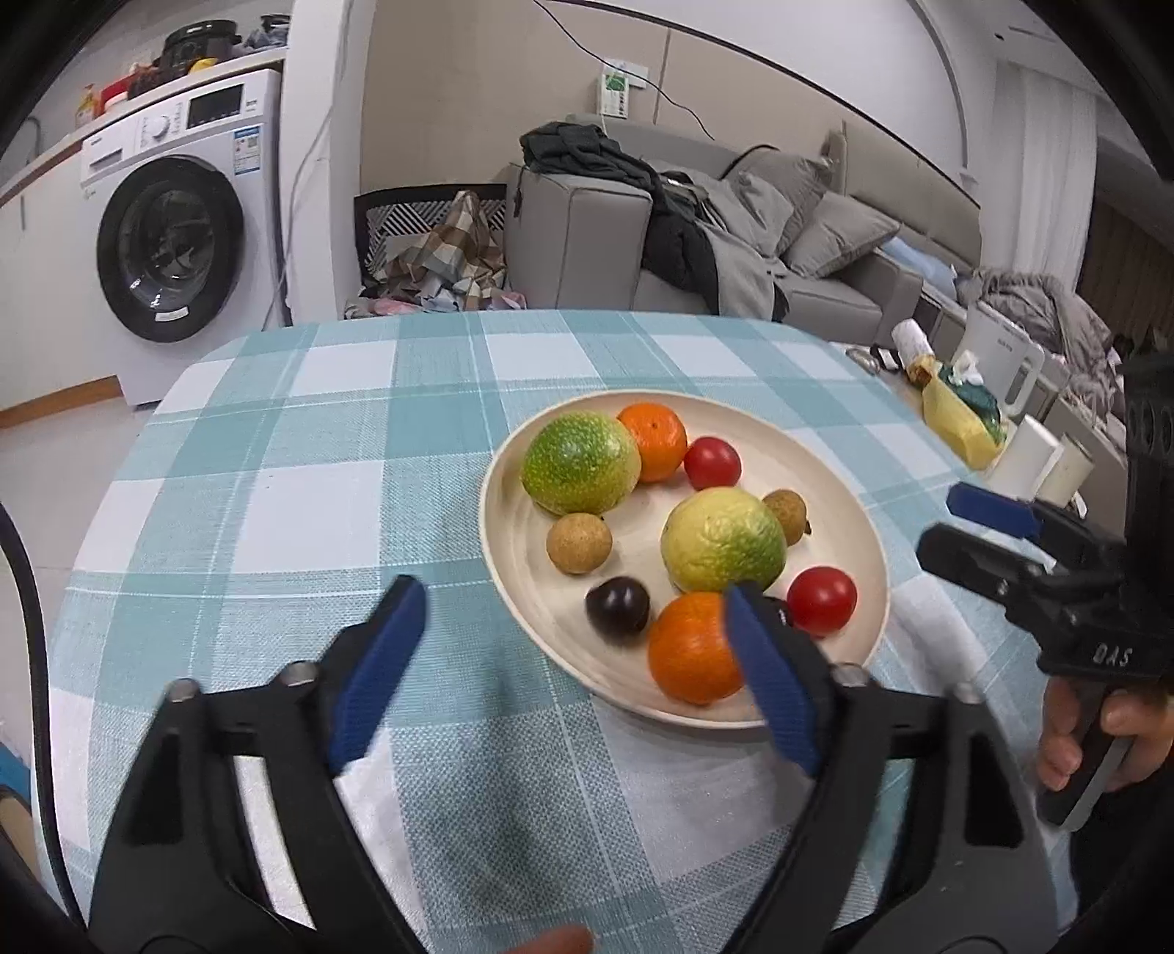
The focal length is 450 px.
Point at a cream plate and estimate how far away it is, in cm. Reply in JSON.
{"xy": [852, 507], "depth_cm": 21.2}
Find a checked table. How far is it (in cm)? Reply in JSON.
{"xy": [309, 478], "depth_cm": 21.2}
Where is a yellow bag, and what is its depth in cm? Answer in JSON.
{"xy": [962, 426], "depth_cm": 47.0}
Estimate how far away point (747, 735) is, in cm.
14.0
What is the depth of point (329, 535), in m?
0.187
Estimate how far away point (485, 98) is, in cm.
110.6
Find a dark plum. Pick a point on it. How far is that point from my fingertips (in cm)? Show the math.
Where the fingertips would meet: at (573, 577), depth ≈ 13.1 cm
Dark plum: at (618, 607), depth ≈ 15.1 cm
Forward = object depth - fingertip depth = 15.1 - 13.1 = 2.0 cm
Right of the fingertips ≈ 1.6 cm
Down from the fingertips ≈ 1.7 cm
Total distance = √(forward² + right² + down²) = √(2.0² + 1.6² + 1.7²) = 3.1 cm
